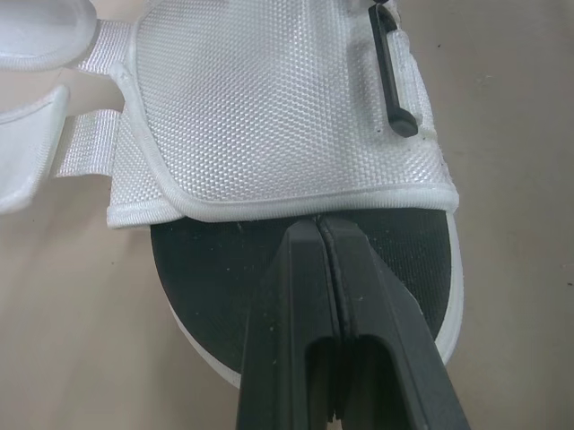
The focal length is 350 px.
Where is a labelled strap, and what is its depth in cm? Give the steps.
Pixel: (110, 47)
Edge pixels: (95, 42), (123, 57)
Span in pixels = sqrt((123 - 95)**2 + (57 - 42)**2) = 32 px
Physical span ~ 1.3 cm
Distance = focal length * physical span / span in pixels = 350 * 1.3 / 32 = 14.2 cm
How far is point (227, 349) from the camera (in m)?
0.099
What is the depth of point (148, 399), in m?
0.133
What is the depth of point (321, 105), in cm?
10.2
